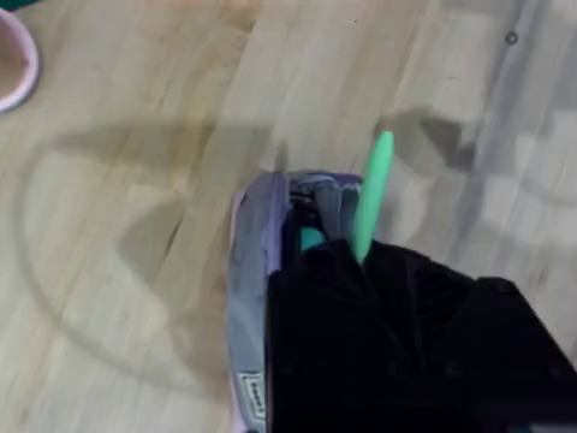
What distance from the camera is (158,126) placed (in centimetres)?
34.9

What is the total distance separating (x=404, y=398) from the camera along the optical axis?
0.10 meters

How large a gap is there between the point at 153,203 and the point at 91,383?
15.0 centimetres

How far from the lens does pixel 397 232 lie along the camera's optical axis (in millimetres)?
398

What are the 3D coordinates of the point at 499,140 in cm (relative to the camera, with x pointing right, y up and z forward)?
(19.5, 7.1, 42.3)

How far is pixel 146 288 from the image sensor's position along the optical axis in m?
0.34

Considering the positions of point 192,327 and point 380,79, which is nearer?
point 192,327

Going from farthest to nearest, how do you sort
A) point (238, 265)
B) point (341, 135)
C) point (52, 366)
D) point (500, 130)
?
point (500, 130) > point (341, 135) > point (52, 366) > point (238, 265)

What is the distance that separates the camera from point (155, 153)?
34.8cm

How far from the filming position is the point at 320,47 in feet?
1.25

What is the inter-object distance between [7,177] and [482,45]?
42.4cm

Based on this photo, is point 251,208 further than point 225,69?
No

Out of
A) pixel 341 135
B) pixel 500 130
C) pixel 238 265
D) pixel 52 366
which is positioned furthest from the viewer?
pixel 500 130

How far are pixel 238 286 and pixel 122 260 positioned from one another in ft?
0.36

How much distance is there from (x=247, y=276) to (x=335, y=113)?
176 mm

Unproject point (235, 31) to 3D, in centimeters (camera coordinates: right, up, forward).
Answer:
(-4.5, 15.4, 36.4)

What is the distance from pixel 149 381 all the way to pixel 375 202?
0.25 meters

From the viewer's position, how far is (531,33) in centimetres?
43.1

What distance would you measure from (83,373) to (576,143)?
490mm

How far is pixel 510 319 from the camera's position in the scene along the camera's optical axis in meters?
0.14

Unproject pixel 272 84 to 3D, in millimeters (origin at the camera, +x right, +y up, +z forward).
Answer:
(-14, 111, 371)

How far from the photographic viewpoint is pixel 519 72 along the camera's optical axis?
42.8 centimetres

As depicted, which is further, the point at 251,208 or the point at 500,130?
the point at 500,130
